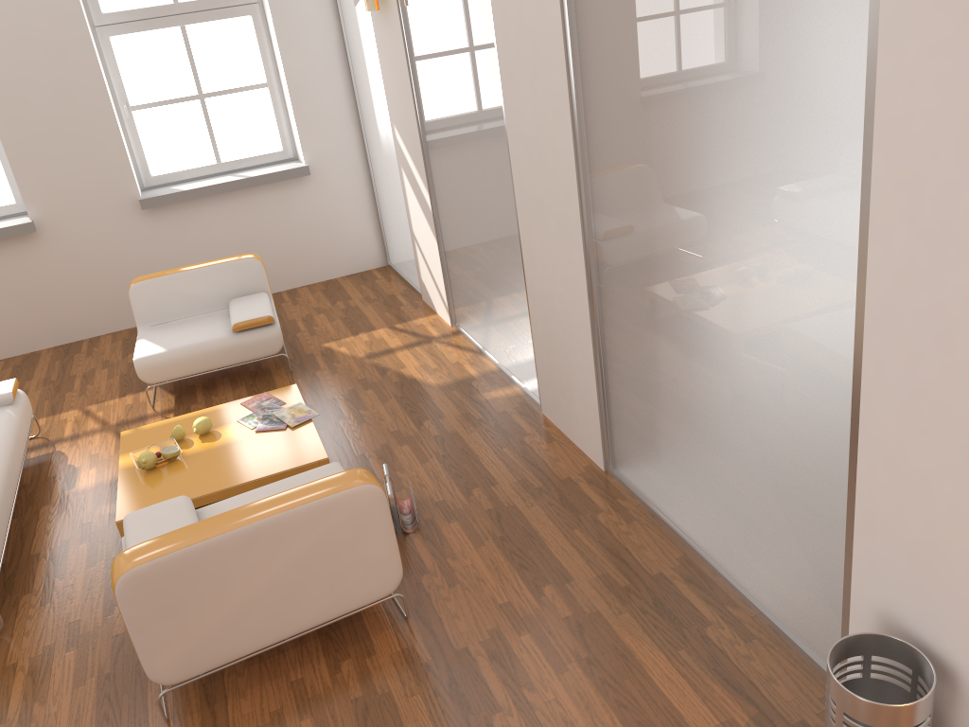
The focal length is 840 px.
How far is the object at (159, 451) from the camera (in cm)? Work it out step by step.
Edges: (134, 463), (179, 445)
True span ≈ 24.9 cm
Span in pixels = √((179 - 134)² + (463 - 445)²) = 48 px
Distance = focal length · true span / span in pixels = 840 · 24.9 / 48 = 435.8 cm
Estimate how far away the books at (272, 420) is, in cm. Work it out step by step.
Edges: (256, 427), (287, 427)
True span ≈ 16.6 cm
Span in pixels = 287 - 256 = 31 px
Distance = focal length · true span / span in pixels = 840 · 16.6 / 31 = 449.8 cm
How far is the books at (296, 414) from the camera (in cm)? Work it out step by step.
Edges: (273, 413), (318, 413)
True span ≈ 24.3 cm
Span in pixels = 318 - 273 = 45 px
Distance = focal length · true span / span in pixels = 840 · 24.3 / 45 = 453.6 cm
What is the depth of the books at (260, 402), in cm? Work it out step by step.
Edges: (241, 404), (285, 404)
True span ≈ 25.6 cm
Span in pixels = 285 - 241 = 44 px
Distance = focal length · true span / span in pixels = 840 · 25.6 / 44 = 488.7 cm
